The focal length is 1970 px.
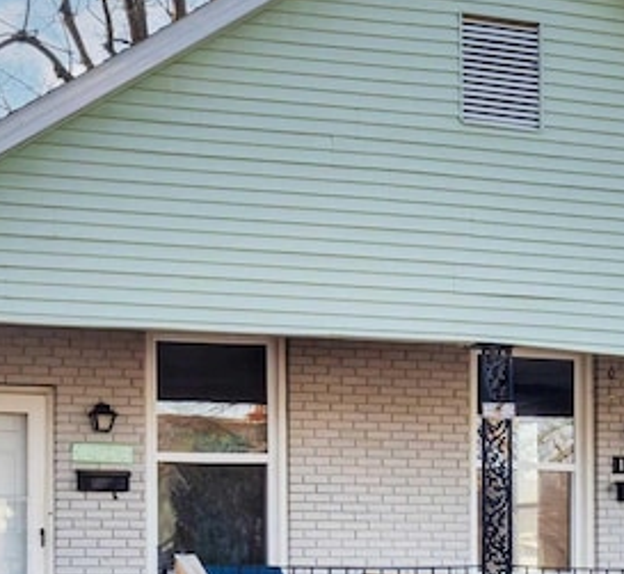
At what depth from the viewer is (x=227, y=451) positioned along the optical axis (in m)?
16.0

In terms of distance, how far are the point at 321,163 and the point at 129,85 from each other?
5.21 feet

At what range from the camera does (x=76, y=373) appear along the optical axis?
51.0ft

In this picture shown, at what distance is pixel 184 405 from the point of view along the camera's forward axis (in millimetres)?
15915

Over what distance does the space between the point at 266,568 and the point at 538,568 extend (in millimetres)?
2763

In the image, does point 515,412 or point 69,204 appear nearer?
point 69,204

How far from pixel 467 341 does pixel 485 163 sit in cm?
141

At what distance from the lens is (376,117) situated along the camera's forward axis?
15069mm

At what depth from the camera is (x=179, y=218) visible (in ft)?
47.0

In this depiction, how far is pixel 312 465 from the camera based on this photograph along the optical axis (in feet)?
52.7

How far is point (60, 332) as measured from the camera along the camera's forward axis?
50.9 ft

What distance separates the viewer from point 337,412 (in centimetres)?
1621

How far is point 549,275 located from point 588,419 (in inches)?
86.7

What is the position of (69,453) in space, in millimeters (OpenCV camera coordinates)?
(-1898, 1307, 15429)

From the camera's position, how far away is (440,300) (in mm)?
14935

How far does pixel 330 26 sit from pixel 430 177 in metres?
1.38

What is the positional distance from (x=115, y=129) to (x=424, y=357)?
3.72m

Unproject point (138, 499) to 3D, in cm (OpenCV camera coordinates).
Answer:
(-138, 168, 1559)

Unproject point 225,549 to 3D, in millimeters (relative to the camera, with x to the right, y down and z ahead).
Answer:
(-703, 2128, 15932)
